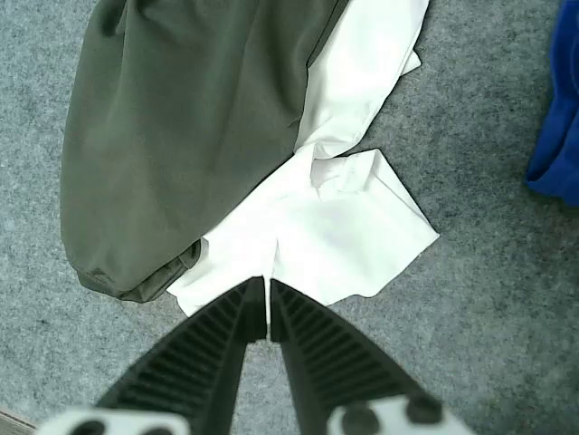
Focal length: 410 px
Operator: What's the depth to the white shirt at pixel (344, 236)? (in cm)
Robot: 25.7 cm
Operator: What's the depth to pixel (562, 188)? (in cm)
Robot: 23.3 cm
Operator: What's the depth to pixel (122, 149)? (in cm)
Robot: 24.7 cm
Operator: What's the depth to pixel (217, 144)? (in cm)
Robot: 24.0 cm
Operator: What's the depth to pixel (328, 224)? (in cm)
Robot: 25.3 cm
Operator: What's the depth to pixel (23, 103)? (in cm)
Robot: 31.5 cm
